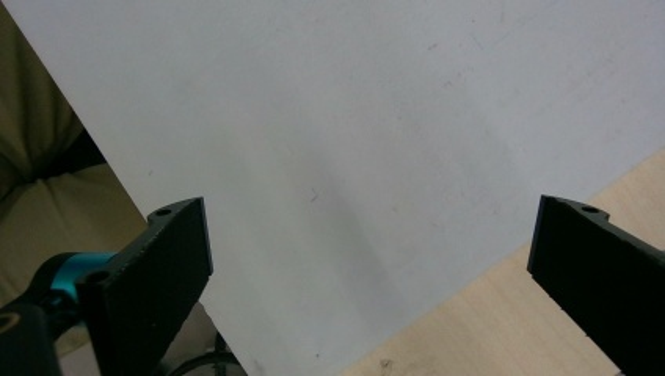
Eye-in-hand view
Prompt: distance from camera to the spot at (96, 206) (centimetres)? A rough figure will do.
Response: 36cm.

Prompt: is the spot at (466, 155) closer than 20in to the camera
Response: Yes.

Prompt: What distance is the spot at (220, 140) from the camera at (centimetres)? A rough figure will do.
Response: The depth is 23cm.

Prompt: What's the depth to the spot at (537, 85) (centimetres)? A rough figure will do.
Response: The camera is 23cm from the spot at (537, 85).

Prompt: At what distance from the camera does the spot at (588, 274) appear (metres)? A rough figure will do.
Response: It's 0.08m away.

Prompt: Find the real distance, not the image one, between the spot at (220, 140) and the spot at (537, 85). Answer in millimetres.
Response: Just about 218mm.

